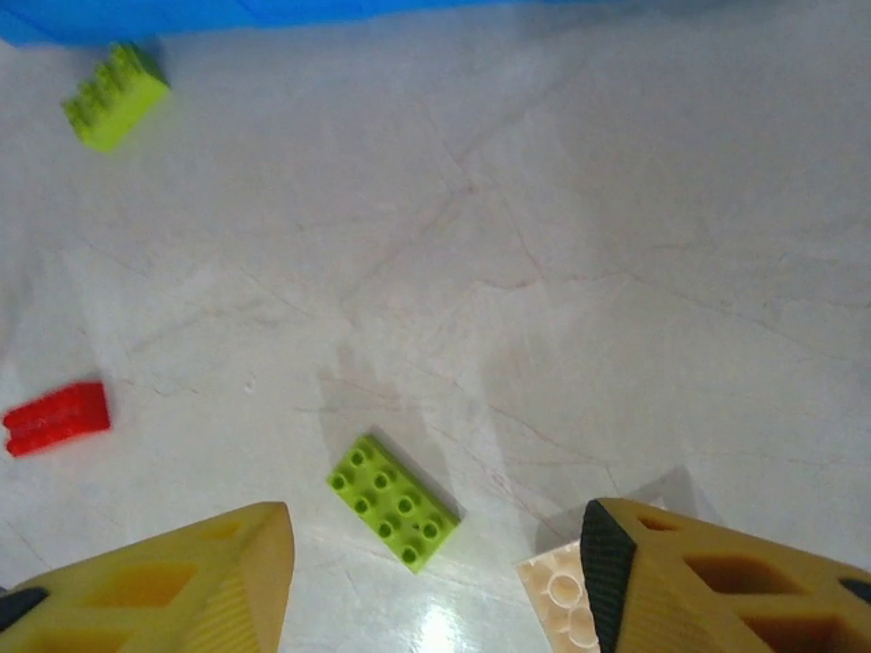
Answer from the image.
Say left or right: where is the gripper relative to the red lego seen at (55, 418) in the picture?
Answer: right
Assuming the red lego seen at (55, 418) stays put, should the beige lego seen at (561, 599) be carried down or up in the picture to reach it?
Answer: up
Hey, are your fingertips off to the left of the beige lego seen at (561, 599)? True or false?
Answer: true
